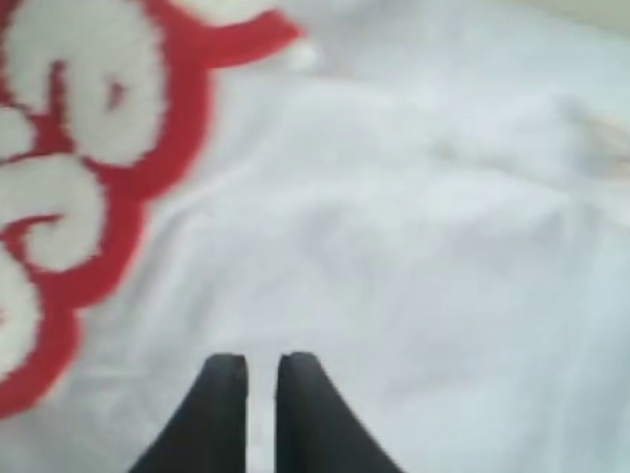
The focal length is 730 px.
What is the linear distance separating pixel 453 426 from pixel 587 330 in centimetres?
4.7

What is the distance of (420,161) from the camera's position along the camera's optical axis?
205 millimetres

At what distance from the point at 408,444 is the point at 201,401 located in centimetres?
12.7

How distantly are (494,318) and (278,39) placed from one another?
0.100 m

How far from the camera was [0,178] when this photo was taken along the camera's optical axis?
7.91 inches

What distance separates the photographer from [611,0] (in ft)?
0.705

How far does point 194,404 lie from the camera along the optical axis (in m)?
0.097

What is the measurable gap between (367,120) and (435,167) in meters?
0.023

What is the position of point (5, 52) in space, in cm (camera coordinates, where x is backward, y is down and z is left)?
(-19.8, -5.2, 8.7)

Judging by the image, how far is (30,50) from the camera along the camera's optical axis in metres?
0.198

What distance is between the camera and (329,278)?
0.215 meters

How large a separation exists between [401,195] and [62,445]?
125mm

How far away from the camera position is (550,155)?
0.699ft

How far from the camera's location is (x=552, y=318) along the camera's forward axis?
8.40 inches

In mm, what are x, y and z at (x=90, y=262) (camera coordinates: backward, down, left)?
(-203, 7, 63)

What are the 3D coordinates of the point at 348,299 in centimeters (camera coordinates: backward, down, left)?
(-21.4, 1.8, -1.0)

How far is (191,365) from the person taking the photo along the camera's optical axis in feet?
0.688

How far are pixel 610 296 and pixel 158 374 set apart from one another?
13.0cm
